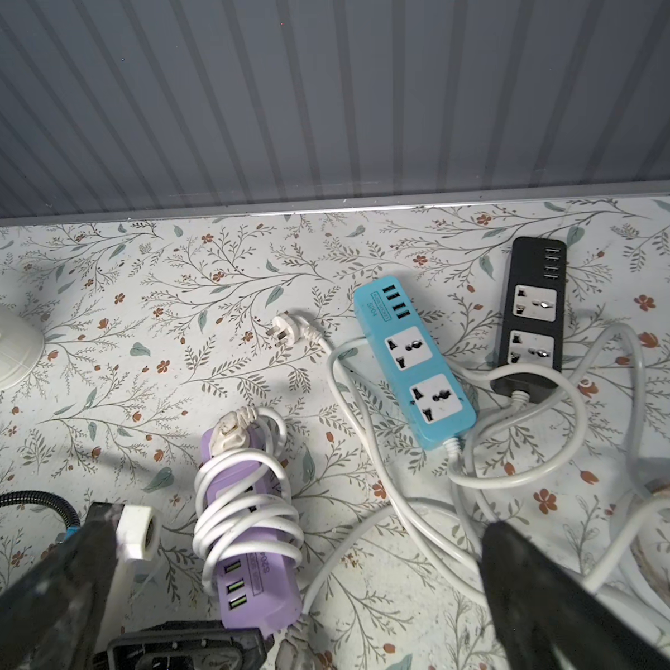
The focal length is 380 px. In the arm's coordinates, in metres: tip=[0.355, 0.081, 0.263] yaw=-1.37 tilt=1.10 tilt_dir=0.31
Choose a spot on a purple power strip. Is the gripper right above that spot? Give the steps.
Purple power strip: at (250, 571)
Where the gripper would land: (368, 594)
Offset right in the image ≈ -0.076 m
Offset up in the image ≈ 0.010 m
Image right, in the arm's axes = (cos(yaw), sin(yaw)) = (cos(-1.37), sin(-1.37)) = (0.199, -0.980)
Image up, in the arm's axes = (-sin(yaw), cos(yaw)) = (0.980, 0.199)
Move = offset right × image right + offset up × image up = -0.076 × (0.199, -0.980) + 0.010 × (0.980, 0.199) = (-0.005, 0.076) m
New position = tip + move = (0.355, 0.081) + (-0.005, 0.076) = (0.350, 0.157) m
Length of the move = √((-0.005)² + 0.076²) = 0.076 m
Lined up (within 0.02 m)? 0.076 ≥ 0.02, so no
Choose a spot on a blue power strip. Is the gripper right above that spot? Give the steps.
Blue power strip: at (416, 359)
Where the gripper would land: (368, 594)
Offset right in the image ≈ 0.064 m
Offset up in the image ≈ 0.168 m
Image right, in the arm's axes = (cos(yaw), sin(yaw)) = (cos(-1.37), sin(-1.37)) = (0.199, -0.980)
Image up, in the arm's axes = (-sin(yaw), cos(yaw)) = (0.980, 0.199)
Move = offset right × image right + offset up × image up = 0.064 × (0.199, -0.980) + 0.168 × (0.980, 0.199) = (0.177, -0.029) m
New position = tip + move = (0.355, 0.081) + (0.177, -0.029) = (0.532, 0.052) m
Length of the move = √(0.177² + (-0.029)²) = 0.179 m
Lined up (within 0.02 m)? 0.179 ≥ 0.02, so no
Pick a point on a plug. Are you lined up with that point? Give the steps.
Plug: at (231, 431)
Where the gripper would land: (368, 594)
Offset right in the image ≈ -0.100 m
Offset up in the image ≈ 0.105 m
Image right, in the arm's axes = (cos(yaw), sin(yaw)) = (cos(-1.37), sin(-1.37)) = (0.199, -0.980)
Image up, in the arm's axes = (-sin(yaw), cos(yaw)) = (0.980, 0.199)
Move = offset right × image right + offset up × image up = -0.100 × (0.199, -0.980) + 0.105 × (0.980, 0.199) = (0.083, 0.119) m
New position = tip + move = (0.355, 0.081) + (0.083, 0.119) = (0.438, 0.200) m
Length of the move = √(0.083² + 0.119²) = 0.145 m
Lined up (within 0.02 m)? 0.145 ≥ 0.02, so no
